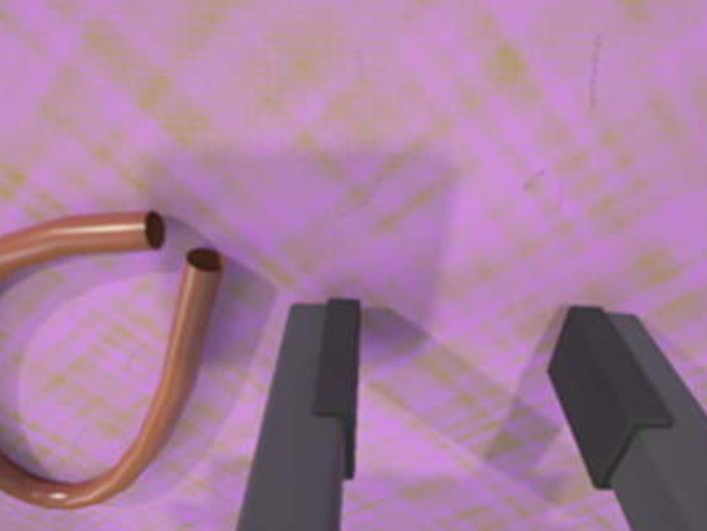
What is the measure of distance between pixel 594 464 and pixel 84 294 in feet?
0.309

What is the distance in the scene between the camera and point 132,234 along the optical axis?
0.241 ft

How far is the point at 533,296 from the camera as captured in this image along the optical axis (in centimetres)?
8.3

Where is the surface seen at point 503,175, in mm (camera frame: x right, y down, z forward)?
(23, -14, 70)

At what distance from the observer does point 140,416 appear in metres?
0.111

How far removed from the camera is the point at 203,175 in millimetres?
74

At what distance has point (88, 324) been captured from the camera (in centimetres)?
9.5

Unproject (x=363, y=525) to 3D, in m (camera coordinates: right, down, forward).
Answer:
(0.003, 0.075, 0.133)

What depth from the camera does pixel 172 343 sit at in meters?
0.087

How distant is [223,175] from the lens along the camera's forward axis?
0.074 meters

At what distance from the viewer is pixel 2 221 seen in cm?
8.2

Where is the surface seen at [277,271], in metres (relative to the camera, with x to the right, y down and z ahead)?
(-0.014, 0.001, 0.084)

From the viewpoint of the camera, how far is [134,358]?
0.100m
